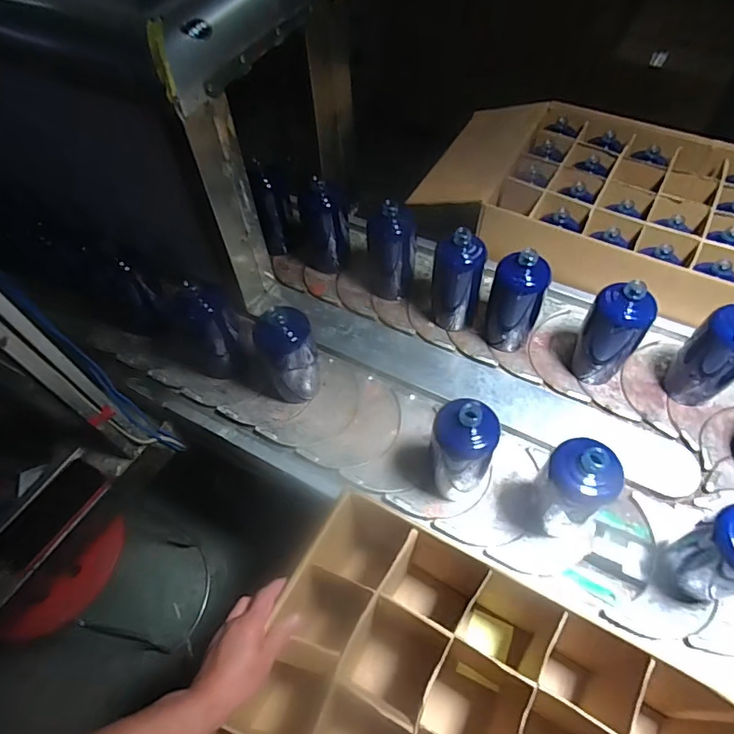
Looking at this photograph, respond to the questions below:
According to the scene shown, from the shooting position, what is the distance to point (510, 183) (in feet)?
3.061

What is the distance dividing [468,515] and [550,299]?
0.428 m

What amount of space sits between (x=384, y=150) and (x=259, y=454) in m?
1.871

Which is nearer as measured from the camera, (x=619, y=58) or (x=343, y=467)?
(x=343, y=467)

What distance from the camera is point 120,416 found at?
2.394 feet

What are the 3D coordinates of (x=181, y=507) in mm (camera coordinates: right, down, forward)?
(-498, 379, 1331)

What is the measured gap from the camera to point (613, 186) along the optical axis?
2.977 ft

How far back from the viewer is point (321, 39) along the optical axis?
0.807 metres

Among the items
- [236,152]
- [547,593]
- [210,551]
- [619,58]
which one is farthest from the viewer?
[619,58]

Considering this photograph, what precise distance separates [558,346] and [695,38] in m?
1.385

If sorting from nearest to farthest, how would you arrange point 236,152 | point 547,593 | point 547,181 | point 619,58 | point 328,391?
point 547,593, point 236,152, point 328,391, point 547,181, point 619,58

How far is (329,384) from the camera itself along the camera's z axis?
82.3cm

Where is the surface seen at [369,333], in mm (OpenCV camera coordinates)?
(5, -58, 867)

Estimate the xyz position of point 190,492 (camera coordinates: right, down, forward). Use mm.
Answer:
(-482, 342, 1347)

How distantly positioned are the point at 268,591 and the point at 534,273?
0.556 metres

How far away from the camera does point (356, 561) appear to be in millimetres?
724

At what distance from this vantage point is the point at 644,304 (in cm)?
67.5

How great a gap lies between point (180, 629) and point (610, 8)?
2.284 meters

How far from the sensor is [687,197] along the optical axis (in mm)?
886

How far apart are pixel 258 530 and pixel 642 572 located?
1.041 meters

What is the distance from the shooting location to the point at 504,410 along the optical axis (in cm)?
76.8

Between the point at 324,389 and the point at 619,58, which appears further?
the point at 619,58

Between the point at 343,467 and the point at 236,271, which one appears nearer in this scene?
the point at 343,467
